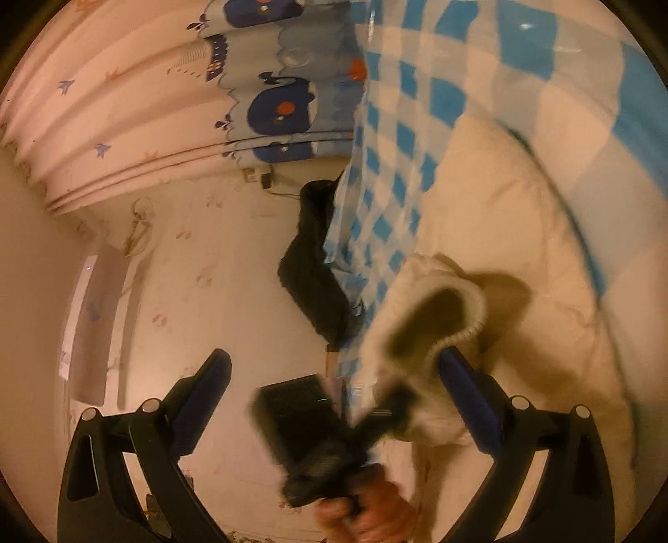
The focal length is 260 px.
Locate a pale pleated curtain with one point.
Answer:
(125,96)

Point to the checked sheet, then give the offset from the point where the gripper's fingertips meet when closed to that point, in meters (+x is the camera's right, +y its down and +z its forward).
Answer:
[400,138], offset (0.108, -0.277, 0.250)

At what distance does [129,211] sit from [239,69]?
1.33m

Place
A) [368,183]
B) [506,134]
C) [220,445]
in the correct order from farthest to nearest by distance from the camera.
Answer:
[220,445]
[368,183]
[506,134]

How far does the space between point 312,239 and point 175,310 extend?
845mm

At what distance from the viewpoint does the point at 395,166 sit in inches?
17.38

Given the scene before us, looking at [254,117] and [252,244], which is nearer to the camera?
[254,117]

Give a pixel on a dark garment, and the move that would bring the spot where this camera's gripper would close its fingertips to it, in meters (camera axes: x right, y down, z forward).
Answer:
[313,267], offset (-0.081, -0.083, 0.816)

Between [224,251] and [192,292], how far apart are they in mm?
278

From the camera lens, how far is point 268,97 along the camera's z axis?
65.1cm

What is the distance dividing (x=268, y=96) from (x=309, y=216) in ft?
1.47

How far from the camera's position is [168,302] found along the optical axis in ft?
3.84

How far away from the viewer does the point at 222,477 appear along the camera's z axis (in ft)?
2.63

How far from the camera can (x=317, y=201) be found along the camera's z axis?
863mm

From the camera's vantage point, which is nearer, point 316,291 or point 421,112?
point 421,112

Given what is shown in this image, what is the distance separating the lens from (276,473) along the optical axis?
0.82 metres

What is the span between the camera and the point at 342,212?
0.70 m

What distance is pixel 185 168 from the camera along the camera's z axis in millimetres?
825

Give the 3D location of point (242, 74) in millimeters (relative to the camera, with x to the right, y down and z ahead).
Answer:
(-280, -620, 551)

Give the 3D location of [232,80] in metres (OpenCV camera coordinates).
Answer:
(-0.319, -0.615, 0.566)

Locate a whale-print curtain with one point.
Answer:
(280,109)
